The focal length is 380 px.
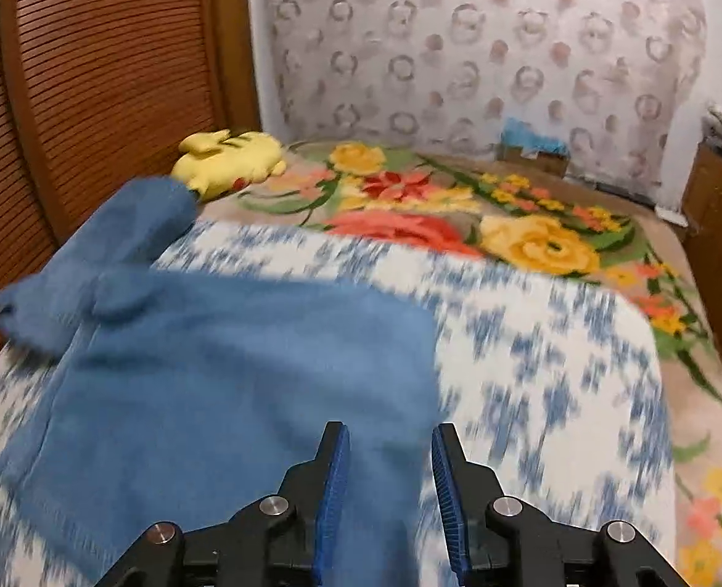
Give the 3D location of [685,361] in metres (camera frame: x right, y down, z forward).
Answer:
(0.579, 0.104, 0.517)

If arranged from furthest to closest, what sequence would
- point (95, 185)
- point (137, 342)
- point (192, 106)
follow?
1. point (192, 106)
2. point (95, 185)
3. point (137, 342)

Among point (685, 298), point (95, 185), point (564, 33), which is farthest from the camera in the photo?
point (564, 33)

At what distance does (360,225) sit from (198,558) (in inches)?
35.44

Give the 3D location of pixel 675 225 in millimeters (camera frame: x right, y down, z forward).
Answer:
(1403, -360, 1338)

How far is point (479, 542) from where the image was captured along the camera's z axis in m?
0.07

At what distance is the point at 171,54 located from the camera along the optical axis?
3.013 ft

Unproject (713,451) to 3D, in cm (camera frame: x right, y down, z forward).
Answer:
(51.1, 21.2, 35.9)

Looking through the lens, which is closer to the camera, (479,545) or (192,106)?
(479,545)

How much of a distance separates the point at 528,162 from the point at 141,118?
4.785 feet

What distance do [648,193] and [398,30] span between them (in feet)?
4.67

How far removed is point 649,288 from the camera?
2.332ft

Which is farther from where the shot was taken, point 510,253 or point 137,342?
point 510,253

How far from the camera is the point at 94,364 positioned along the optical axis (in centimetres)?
23.1

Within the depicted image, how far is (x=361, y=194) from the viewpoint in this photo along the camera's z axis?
3.504 ft

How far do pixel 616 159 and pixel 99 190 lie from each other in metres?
2.00

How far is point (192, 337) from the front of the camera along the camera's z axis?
23.1cm

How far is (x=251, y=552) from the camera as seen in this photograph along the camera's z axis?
64mm

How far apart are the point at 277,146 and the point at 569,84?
4.237 feet

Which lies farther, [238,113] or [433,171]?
[238,113]

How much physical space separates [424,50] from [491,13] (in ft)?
1.22

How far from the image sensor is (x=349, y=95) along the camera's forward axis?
6.167 feet

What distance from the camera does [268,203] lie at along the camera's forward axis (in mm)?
1012
